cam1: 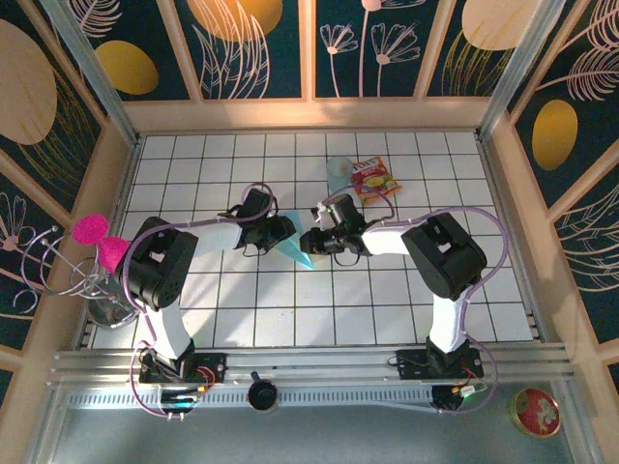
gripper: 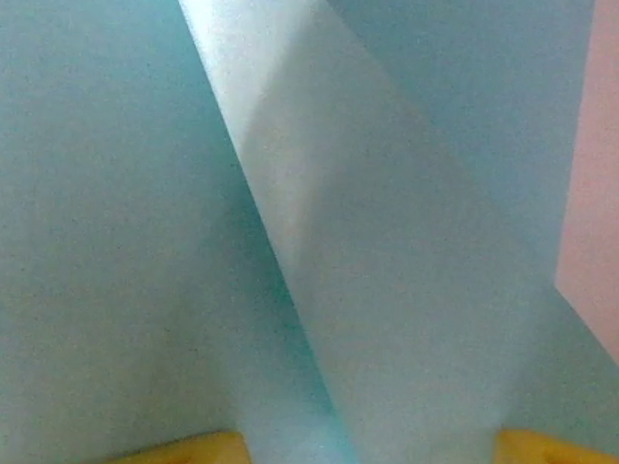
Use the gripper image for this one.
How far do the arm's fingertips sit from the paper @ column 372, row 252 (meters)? 0.033 meters
